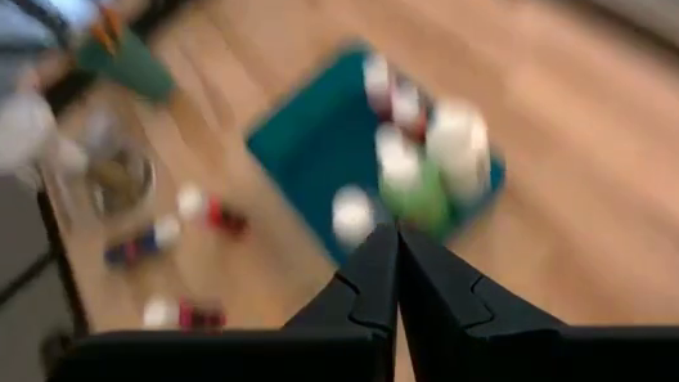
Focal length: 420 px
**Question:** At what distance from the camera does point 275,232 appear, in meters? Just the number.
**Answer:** 0.521

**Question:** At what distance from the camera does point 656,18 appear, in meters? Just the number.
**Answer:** 0.427

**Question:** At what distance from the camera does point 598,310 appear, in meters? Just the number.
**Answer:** 0.371

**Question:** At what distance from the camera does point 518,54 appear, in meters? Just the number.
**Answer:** 0.486

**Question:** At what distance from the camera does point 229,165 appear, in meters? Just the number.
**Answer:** 0.585

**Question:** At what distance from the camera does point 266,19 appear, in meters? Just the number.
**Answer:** 0.666

